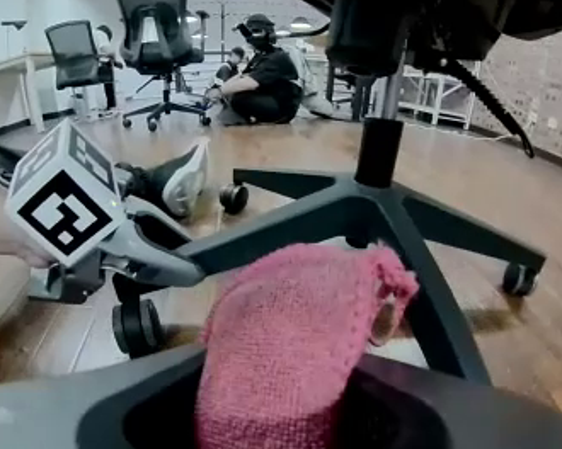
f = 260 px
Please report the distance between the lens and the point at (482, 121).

Roughly 260.4 centimeters from the viewpoint.

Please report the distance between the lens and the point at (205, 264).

Roughly 28.1 centimeters from the viewpoint.

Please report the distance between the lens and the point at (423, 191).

Roughly 81.9 centimeters from the viewpoint.

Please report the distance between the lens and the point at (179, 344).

Roughly 29.9 centimeters from the viewpoint.

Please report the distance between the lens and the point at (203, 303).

Roughly 36.2 centimeters from the viewpoint.

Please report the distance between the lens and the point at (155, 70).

Roughly 142.9 centimeters from the viewpoint.

